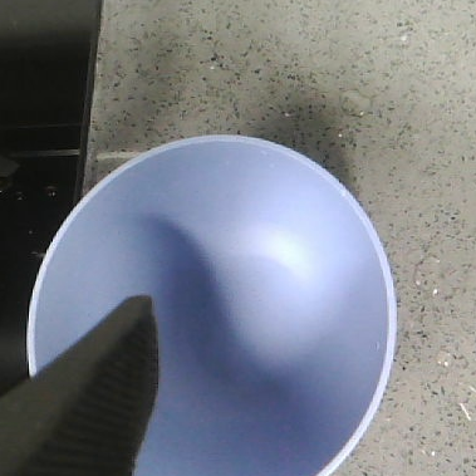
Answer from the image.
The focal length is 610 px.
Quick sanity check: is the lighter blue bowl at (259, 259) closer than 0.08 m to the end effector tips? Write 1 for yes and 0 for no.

0

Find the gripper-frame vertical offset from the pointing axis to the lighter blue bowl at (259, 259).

down 0.084 m

